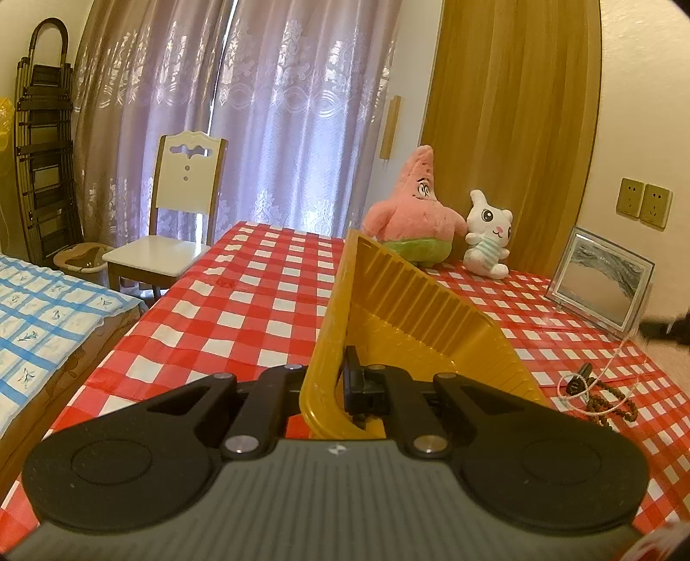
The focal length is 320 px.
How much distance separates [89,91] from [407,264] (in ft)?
6.884

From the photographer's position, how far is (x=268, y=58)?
4.162 ft

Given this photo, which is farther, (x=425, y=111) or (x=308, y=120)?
(x=308, y=120)

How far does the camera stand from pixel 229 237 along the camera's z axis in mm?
580

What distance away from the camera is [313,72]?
4.323 feet

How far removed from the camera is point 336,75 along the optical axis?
51.52 inches

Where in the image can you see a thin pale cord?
(594, 414)

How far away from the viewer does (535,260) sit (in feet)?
2.473

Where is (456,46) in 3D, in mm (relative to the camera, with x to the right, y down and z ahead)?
(266, -510, 557)

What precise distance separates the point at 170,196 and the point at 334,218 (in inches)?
32.36

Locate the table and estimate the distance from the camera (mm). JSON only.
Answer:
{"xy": [259, 294], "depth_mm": 409}

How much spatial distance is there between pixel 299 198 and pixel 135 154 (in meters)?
0.944

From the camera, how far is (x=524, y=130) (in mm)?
627

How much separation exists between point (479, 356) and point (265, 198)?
4.485 ft

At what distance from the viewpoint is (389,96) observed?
1.196 meters

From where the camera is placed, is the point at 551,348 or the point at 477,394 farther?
the point at 551,348

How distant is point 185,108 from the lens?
131.9cm

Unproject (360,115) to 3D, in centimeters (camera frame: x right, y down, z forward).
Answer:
(10.8, -74.6, 138.7)

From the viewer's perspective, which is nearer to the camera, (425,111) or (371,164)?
(425,111)
